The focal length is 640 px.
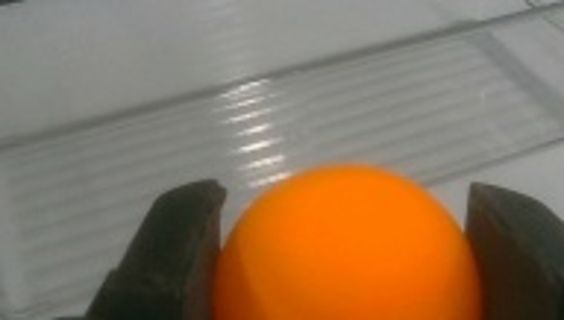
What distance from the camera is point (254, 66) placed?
11.89 inches

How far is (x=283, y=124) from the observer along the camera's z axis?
203 mm

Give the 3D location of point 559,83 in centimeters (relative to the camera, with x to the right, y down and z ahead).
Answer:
(10.6, -2.9, 24.4)

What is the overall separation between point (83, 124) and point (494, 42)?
134 mm

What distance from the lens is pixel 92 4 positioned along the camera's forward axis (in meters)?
0.250

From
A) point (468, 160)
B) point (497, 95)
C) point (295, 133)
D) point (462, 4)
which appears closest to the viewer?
point (295, 133)

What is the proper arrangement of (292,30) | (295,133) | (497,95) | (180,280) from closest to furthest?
(180,280), (295,133), (497,95), (292,30)

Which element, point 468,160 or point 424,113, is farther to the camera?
point 468,160

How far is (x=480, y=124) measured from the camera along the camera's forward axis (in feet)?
0.799

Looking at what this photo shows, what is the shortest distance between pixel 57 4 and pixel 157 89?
0.060 meters

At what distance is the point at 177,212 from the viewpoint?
0.088 m

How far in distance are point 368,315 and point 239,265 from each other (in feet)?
0.070

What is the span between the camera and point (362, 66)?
19.8cm

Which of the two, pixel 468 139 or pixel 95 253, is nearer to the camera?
pixel 95 253

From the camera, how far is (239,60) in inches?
11.70

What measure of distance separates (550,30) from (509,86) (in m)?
0.024

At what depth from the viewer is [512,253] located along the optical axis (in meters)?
0.079

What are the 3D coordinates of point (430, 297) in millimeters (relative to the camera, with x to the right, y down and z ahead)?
(17, 16, 74)

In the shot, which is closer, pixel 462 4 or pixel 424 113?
pixel 424 113

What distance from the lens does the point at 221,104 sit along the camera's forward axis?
0.613ft

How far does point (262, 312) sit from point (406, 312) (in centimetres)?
1.8

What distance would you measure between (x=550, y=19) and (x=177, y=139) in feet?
0.428

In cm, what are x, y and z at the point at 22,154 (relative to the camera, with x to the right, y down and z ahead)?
(-6.8, -0.1, 16.9)
